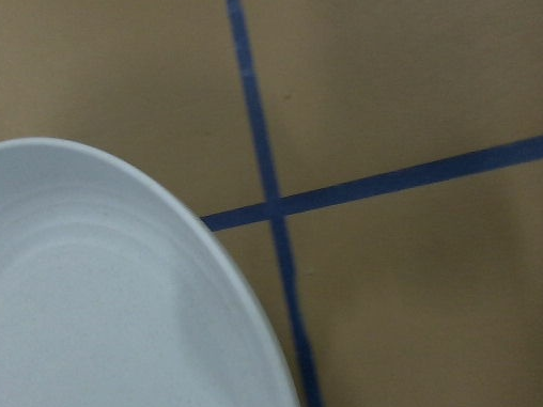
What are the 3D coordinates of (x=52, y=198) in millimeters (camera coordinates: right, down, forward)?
(-94, -2, 211)

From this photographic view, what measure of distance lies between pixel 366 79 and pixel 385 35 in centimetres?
2.3

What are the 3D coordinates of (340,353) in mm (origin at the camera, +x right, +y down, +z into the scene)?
(36, 78, 255)

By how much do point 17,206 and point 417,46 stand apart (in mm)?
197

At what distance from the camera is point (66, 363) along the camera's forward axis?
20.1cm

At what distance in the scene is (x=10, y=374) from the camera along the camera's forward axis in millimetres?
212

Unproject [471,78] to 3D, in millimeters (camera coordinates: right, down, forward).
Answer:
(93, -58, 233)

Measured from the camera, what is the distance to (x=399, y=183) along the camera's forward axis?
24.5 cm

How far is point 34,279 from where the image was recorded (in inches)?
8.25

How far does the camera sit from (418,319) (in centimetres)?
23.9

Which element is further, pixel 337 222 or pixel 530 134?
pixel 337 222

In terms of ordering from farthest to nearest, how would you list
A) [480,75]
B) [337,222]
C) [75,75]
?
[75,75] > [337,222] > [480,75]

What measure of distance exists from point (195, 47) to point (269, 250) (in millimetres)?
130

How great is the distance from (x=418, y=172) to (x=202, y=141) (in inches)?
4.96

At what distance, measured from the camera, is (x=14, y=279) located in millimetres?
212

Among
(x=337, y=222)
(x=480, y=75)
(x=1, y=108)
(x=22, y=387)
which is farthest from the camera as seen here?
(x=1, y=108)

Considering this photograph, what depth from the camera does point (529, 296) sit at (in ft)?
0.72

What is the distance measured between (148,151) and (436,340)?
200 millimetres

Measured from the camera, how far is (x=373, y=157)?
25.1cm

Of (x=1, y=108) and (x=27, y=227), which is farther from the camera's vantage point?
(x=1, y=108)

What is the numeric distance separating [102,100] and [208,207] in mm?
110

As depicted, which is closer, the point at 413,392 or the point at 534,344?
the point at 534,344

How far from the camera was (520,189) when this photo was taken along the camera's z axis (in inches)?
8.76
